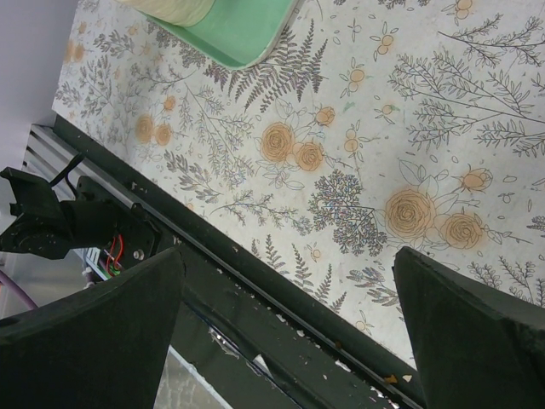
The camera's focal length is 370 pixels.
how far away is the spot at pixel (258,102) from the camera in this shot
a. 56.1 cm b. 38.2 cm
b.
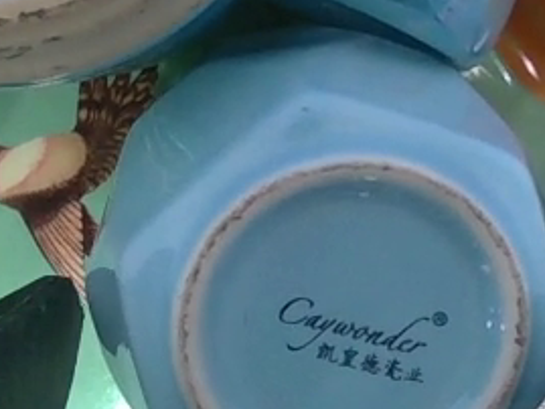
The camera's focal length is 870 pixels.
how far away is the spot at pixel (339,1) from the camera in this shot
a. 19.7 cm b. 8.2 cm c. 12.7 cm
c.
